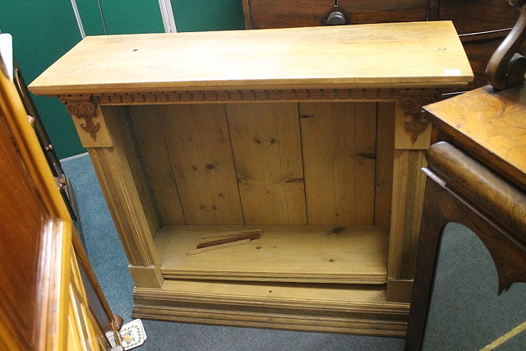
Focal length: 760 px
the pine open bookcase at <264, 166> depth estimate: 229 centimetres.
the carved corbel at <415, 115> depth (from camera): 188 centimetres.
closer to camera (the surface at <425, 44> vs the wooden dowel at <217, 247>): The surface at <425, 44>.
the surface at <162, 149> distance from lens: 230 centimetres.
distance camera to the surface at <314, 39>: 204 centimetres.
